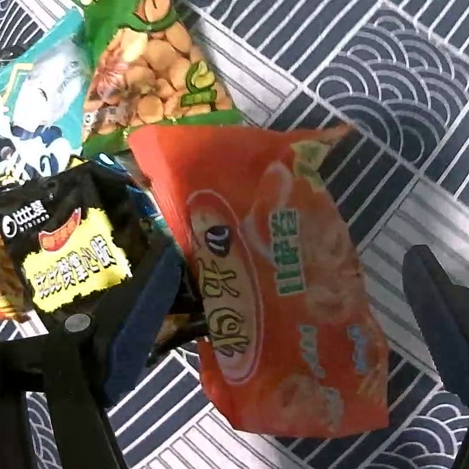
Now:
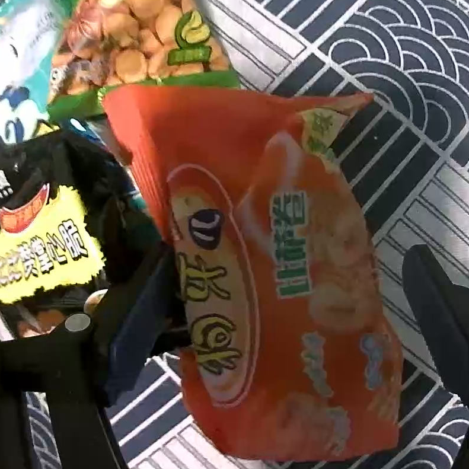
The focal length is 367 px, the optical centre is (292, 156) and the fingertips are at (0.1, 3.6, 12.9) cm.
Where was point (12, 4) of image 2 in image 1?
[37, 51]
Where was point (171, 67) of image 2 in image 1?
[184, 109]
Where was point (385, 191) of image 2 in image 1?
[368, 206]
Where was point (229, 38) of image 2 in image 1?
[230, 81]
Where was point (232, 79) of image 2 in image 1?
[235, 117]
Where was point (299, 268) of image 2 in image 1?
[294, 271]
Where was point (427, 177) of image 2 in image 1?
[404, 193]
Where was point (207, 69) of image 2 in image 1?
[213, 109]
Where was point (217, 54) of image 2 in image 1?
[221, 95]
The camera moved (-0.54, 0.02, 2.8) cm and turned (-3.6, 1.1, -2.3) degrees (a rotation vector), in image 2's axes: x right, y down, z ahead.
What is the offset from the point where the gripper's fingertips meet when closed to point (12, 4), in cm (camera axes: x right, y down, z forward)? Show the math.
Same point in image 1: (37, 51)
Lens distortion: too large to triangulate
Estimated depth ≈ 13.7 cm
Right of the camera ≈ -14.6 cm
Down from the camera ≈ -7.9 cm
From the fingertips = (right, down, depth) − fingertips = (-14.6, -7.9, 13.7) − (0.1, 3.6, 12.9) = (-14.7, -11.5, 0.8) cm
Between the fingers? no
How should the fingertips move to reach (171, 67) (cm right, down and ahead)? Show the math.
Same point in image 1: (184, 109)
Lens distortion: too large to triangulate
Estimated depth ≈ 13.5 cm
Right of the camera ≈ -4.7 cm
Down from the camera ≈ -3.5 cm
From the fingertips = (right, down, depth) − fingertips = (-4.7, -3.5, 13.5) − (0.1, 3.6, 12.9) = (-4.8, -7.1, 0.6) cm
Between the fingers? no
